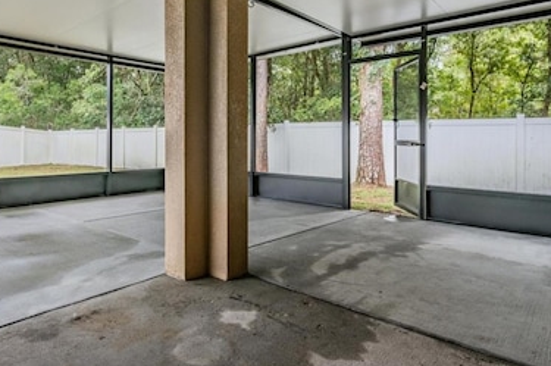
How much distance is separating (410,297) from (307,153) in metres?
4.20

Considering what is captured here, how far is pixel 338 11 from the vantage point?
4924 millimetres

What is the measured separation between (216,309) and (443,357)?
1.25 metres

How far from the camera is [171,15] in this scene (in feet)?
9.01

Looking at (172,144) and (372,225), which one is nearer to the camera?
(172,144)

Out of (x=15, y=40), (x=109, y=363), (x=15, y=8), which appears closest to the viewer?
(x=109, y=363)

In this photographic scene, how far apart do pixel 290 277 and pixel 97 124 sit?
29.9 ft

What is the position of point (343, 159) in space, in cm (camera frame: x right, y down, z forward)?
(101, -41, 639)

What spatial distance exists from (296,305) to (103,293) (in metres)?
1.34

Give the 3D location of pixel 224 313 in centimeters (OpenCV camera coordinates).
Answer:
(-35, 80, 252)

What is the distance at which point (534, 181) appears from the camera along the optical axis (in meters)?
5.17

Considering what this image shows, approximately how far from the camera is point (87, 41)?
5.88 metres

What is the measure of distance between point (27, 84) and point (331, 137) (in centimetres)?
866

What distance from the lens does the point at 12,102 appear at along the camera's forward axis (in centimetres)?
946

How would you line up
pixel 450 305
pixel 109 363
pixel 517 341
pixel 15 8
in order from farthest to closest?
pixel 15 8
pixel 450 305
pixel 517 341
pixel 109 363

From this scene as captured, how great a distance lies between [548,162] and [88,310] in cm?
517

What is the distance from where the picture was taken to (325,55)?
34.0ft

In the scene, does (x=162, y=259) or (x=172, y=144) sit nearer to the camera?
(x=172, y=144)

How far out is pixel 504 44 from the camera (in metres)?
9.10

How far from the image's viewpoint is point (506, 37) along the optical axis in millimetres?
9054

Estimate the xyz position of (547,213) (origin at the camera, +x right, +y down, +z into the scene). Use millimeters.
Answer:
(3035, 294, 5089)

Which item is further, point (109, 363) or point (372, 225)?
point (372, 225)

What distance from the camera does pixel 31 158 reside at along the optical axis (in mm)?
7152
